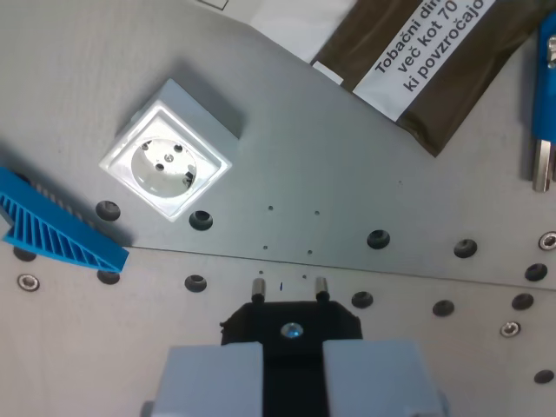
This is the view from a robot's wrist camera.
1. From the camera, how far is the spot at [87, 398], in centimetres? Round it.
around 49 cm
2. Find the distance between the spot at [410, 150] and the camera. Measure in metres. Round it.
around 0.38 m
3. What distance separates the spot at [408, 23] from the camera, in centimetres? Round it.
around 33 cm
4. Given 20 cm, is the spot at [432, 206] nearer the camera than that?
no
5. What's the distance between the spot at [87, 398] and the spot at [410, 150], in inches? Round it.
around 14 in
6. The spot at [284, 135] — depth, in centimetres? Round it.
around 37 cm
